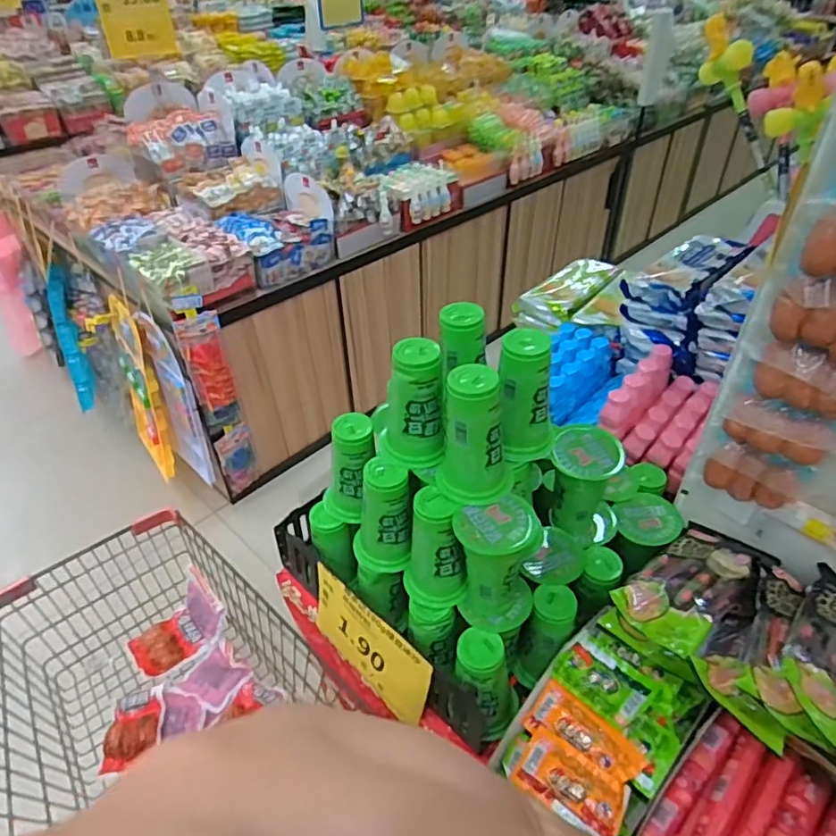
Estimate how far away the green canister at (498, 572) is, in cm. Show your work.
Edges: (502, 496), (510, 631)
True size ≈ 15.2 cm
Size in pixels = √((510 - 502)² + (631 - 496)²) = 135 px
Focal length ≈ 580 px
Depth = focal length · true size / size in pixels = 580 · 15.2 / 135 = 65.3 cm
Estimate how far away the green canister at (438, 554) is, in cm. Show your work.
Edges: (435, 487), (422, 603)
True size ≈ 13.6 cm
Size in pixels = √((435 - 422)² + (603 - 487)²) = 117 px
Depth = focal length · true size / size in pixels = 580 · 13.6 / 117 = 67.4 cm
